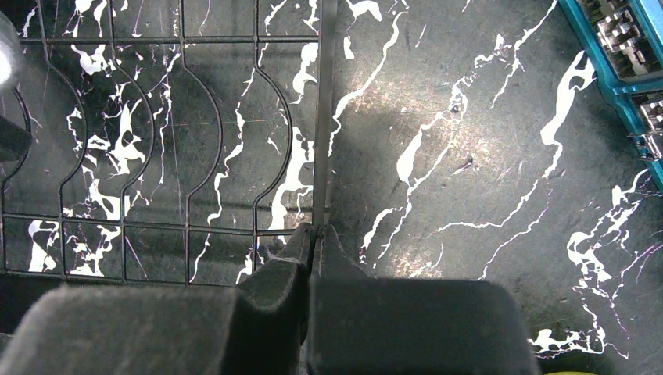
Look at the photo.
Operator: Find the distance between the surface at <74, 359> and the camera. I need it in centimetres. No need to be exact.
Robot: The depth is 3cm.
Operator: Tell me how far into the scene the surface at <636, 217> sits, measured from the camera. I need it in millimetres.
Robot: About 170mm from the camera.
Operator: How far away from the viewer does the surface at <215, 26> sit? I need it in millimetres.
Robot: The camera is 177mm from the surface at <215, 26>.
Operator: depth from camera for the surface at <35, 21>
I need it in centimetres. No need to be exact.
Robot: Close to 19cm.
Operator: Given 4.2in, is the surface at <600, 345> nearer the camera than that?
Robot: no
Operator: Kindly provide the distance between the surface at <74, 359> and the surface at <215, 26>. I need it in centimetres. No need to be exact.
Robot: The distance is about 18cm.
